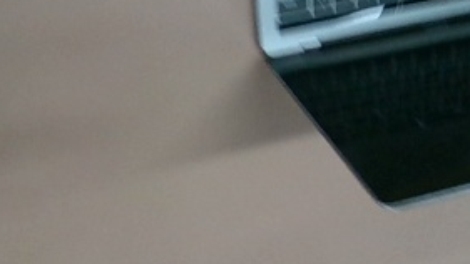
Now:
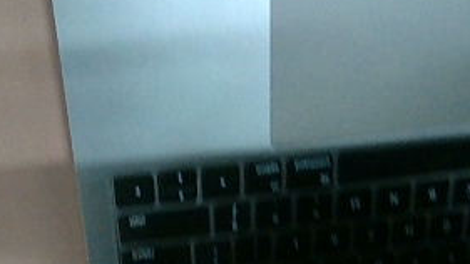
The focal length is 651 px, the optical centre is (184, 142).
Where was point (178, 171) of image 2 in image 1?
out of view
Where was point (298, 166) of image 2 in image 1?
out of view
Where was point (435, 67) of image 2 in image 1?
out of view
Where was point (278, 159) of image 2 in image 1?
out of view
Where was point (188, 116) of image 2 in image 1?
out of view
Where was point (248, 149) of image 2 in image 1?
out of view
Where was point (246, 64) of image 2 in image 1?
out of view
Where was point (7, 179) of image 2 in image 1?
out of view
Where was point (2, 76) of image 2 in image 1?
out of view
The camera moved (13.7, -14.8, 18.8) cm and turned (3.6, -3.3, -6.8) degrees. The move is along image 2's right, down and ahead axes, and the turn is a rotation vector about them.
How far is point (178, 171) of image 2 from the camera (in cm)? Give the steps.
Match in image 1: out of view, so can't triangulate
Estimated depth ~ 28.3 cm
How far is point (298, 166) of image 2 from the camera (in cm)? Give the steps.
Match in image 1: out of view, so can't triangulate
Estimated depth ~ 29.1 cm
